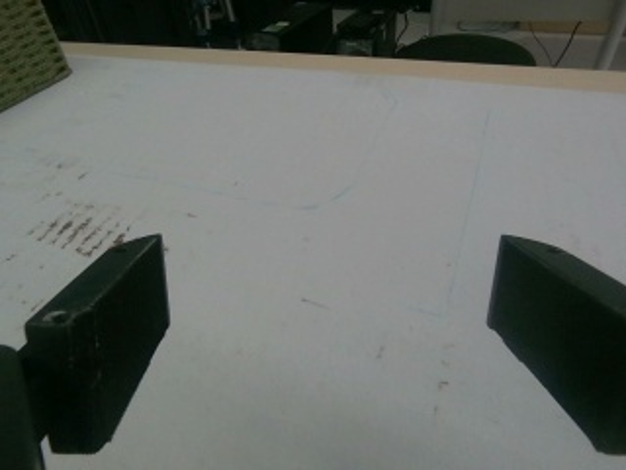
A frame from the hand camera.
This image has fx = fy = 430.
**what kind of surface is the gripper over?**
It's over a white tabletop with some dark scuffs and faint blue lines on it.

**whats closer to the camera the spot at pixel (192, 298) or the spot at pixel (243, 147)**
The spot at pixel (192, 298)

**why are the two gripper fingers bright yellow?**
They aren't, they're dark, close to black.

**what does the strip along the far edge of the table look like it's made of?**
Light wood, or a wood-look trim

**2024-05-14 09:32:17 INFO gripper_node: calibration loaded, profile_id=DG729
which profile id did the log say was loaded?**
The log gives the profile id as DG729.

**If you measured from the camera, would the spot at (286, 147) or the spot at pixel (544, 46) be closer?**
The spot at (286, 147)

